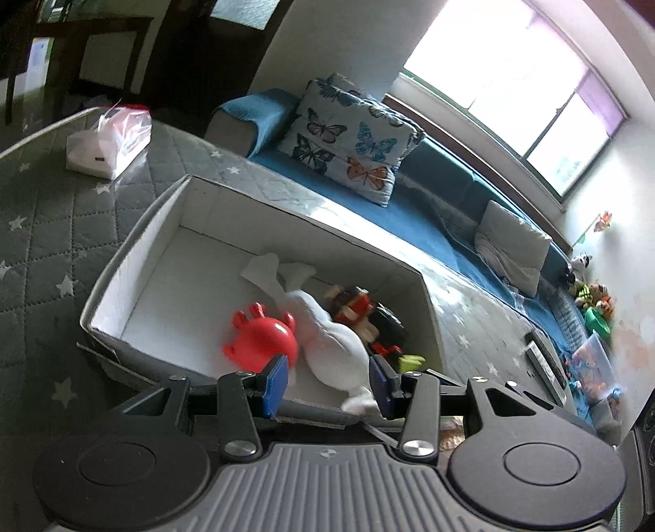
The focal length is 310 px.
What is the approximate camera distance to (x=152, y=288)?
0.23m

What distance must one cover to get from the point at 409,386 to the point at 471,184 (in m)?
1.91

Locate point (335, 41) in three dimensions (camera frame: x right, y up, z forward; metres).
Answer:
(0.030, 1.426, 1.333)

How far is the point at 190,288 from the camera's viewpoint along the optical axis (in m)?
0.26

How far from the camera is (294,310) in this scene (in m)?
0.26

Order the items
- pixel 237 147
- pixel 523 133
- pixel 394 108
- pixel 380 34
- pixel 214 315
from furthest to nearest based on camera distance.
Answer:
1. pixel 523 133
2. pixel 394 108
3. pixel 380 34
4. pixel 237 147
5. pixel 214 315

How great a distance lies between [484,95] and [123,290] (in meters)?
2.80

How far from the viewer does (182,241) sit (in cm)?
28.4

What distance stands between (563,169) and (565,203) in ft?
1.14

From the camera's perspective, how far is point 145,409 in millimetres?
73

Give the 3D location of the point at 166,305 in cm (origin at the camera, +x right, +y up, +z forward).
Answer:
(-14.0, -1.5, 23.3)

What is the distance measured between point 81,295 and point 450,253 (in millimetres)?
1561

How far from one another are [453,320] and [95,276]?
477 mm

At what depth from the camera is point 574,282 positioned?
181.6 cm

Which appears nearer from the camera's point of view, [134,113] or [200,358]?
[200,358]

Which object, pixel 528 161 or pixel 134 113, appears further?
pixel 528 161

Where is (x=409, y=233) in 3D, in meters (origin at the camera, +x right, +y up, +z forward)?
(0.370, 0.256, 1.383)

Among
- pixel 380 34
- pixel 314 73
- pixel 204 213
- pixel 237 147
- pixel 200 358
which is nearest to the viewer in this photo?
pixel 200 358

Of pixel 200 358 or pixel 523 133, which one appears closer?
pixel 200 358

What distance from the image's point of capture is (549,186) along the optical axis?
226.2 centimetres

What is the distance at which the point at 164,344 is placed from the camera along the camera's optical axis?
21.1cm

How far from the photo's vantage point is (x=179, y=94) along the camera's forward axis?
1703 millimetres

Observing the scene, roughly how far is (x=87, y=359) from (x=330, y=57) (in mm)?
1874
